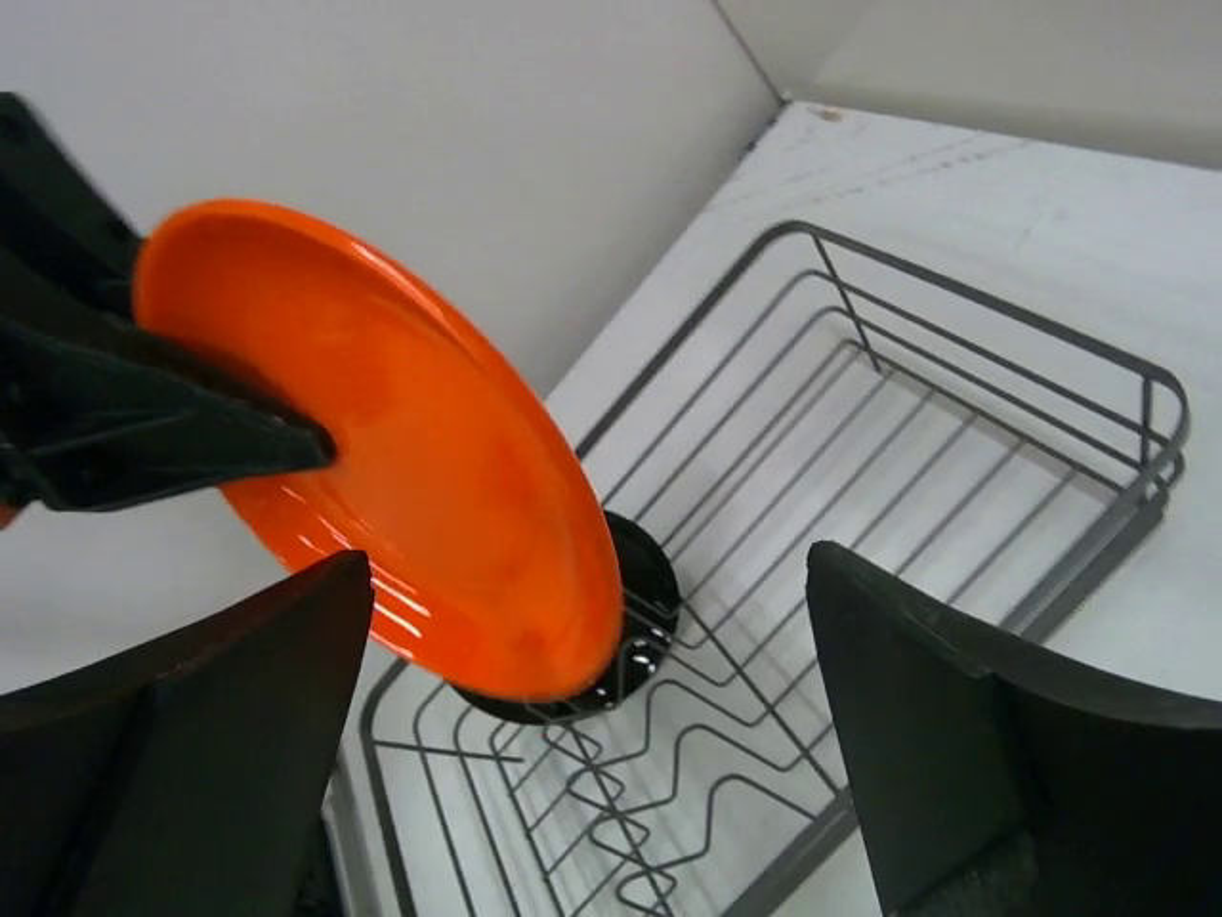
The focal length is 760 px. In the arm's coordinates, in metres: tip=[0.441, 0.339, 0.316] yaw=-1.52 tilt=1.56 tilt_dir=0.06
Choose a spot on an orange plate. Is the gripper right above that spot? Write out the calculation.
Orange plate: at (455, 482)
Going straight down, the gripper lands at: (990, 834)
Error right in the image ≈ -0.046 m
Error up in the image ≈ 0.042 m
Image right, in the arm's axes = (cos(yaw), sin(yaw)) = (cos(-1.52), sin(-1.52)) = (0.051, -0.999)
Image up, in the arm's axes = (-sin(yaw), cos(yaw)) = (0.999, 0.051)
Move = error right * image right + error up * image up = -0.046 * (0.051, -0.999) + 0.042 * (0.999, 0.051) = (0.040, 0.048) m
Target = tip + move = (0.441, 0.339) + (0.040, 0.048) = (0.481, 0.387) m
Length of the move = sqrt(0.040^2 + 0.048^2) = 0.062 m
Lined up (within 0.02 m)? 0.062 >= 0.02, so no
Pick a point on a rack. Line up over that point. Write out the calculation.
Rack: at (948, 434)
Going straight down, the gripper lands at: (990, 834)
Error right in the image ≈ 0.042 m, ignoring height (the point only appears left of the landing spot because of the viewpoint)
Error up in the image ≈ 0.202 m
Image right, in the arm's axes = (cos(yaw), sin(yaw)) = (cos(-1.52), sin(-1.52)) = (0.051, -0.999)
Image up, in the arm's axes = (-sin(yaw), cos(yaw)) = (0.999, 0.051)
Move = error right * image right + error up * image up = 0.042 * (0.051, -0.999) + 0.202 * (0.999, 0.051) = (0.204, -0.032) m
Target = tip + move = (0.441, 0.339) + (0.204, -0.032) = (0.645, 0.307) m
Length of the move = sqrt(0.204^2 + (-0.032)^2) = 0.206 m
Lined up to begin with (within 0.02 m)? 0.206 >= 0.02, so no
